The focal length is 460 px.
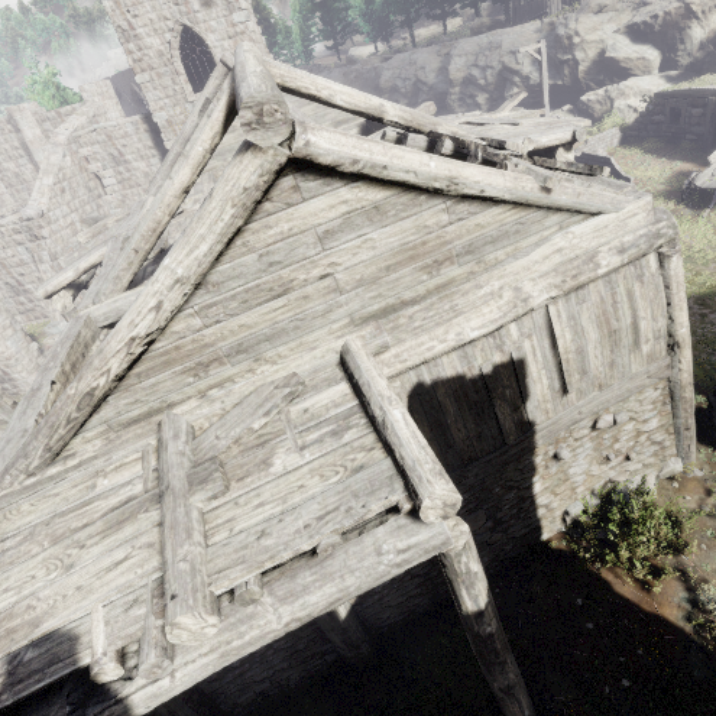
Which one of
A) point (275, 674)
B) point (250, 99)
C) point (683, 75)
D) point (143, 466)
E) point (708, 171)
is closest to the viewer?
point (250, 99)

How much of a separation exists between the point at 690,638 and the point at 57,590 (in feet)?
27.5

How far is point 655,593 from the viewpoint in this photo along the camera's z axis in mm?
7497

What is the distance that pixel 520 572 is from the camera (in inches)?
335

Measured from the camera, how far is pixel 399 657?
8.40 meters

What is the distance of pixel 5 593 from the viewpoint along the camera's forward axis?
4.91 m

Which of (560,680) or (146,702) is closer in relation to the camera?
(146,702)

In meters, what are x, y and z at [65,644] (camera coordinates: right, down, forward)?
(-2.46, 2.42, 4.39)

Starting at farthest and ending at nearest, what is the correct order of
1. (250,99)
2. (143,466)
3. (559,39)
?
(559,39), (143,466), (250,99)

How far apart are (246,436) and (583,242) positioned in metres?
4.90

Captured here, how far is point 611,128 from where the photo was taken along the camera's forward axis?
881 inches

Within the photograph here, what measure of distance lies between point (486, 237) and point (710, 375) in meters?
8.11

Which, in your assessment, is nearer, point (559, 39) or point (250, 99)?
point (250, 99)

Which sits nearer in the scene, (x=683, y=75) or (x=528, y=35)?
(x=683, y=75)

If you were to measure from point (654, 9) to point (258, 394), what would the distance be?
2972 centimetres

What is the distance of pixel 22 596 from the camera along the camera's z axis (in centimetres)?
482

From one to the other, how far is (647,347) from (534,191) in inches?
143

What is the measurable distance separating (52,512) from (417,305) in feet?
15.2

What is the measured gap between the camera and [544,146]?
10.3 m

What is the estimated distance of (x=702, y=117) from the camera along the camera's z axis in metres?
17.6

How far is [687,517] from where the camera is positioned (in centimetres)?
808

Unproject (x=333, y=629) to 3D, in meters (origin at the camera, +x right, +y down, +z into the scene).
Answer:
(-0.34, 4.20, 7.63)

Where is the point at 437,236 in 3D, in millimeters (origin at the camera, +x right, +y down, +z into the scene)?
(958, -1454, 5332)
